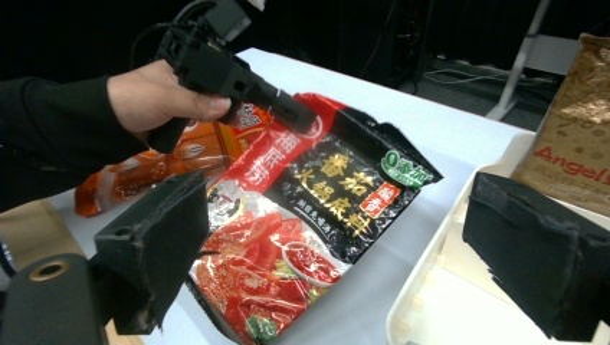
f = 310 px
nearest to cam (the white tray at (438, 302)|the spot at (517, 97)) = white tray at (438, 302)
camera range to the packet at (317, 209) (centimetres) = 25
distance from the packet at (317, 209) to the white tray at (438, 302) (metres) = 0.13
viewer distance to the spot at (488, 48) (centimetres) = 194
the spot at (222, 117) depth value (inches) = 11
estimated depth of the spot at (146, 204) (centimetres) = 7
